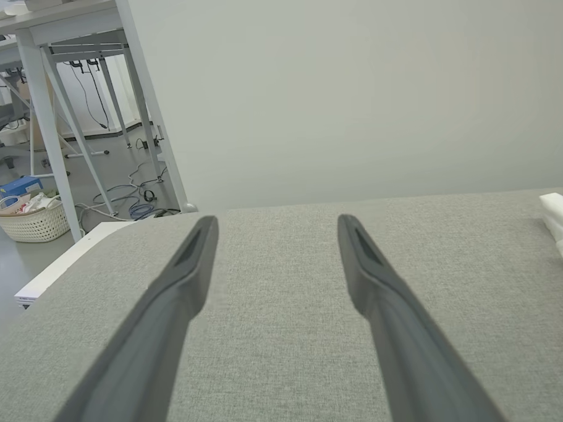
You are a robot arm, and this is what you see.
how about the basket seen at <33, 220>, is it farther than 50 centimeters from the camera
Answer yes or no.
yes
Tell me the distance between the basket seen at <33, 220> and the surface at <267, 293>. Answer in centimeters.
about 130.2 centimeters
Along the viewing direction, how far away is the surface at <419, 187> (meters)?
about 0.665 meters
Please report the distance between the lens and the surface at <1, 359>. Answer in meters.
about 0.274 meters
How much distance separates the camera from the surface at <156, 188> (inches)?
about 62.9 inches
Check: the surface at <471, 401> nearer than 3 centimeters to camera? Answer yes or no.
no
